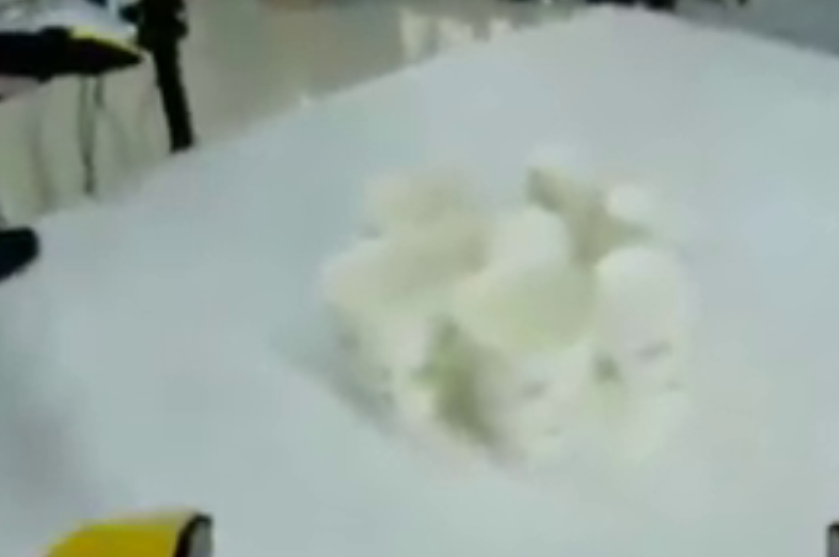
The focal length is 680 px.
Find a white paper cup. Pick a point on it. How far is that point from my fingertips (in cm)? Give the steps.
Where the fingertips would meet: at (566, 505), depth ≈ 12.8 cm
White paper cup: at (523, 321), depth ≈ 31.3 cm
Forward = object depth − fingertip depth = 31.3 − 12.8 = 18.5 cm
Right of the fingertips ≈ -0.5 cm
Down from the fingertips ≈ -1.2 cm
Straight-line distance = √(forward² + right² + down²) = √(18.5² + (-0.5)² + (-1.2)²) = 18.5 cm
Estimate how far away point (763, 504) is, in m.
0.30
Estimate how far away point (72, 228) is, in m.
0.55
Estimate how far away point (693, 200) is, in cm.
57.3
